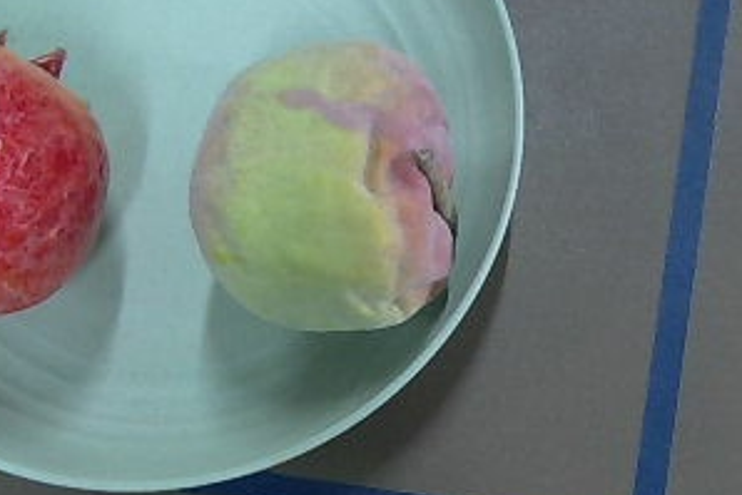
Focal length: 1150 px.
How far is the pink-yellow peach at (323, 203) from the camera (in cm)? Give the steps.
Physical size ≈ 7.9 cm
Edges: (323, 43), (323, 332)
Size in pixels = 332 - 43 = 289 px
Distance = focal length × physical size / size in pixels = 1150 × 7.9 / 289 = 31.4 cm
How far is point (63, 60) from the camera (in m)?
0.350
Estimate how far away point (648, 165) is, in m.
0.379
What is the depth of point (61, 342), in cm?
36.4
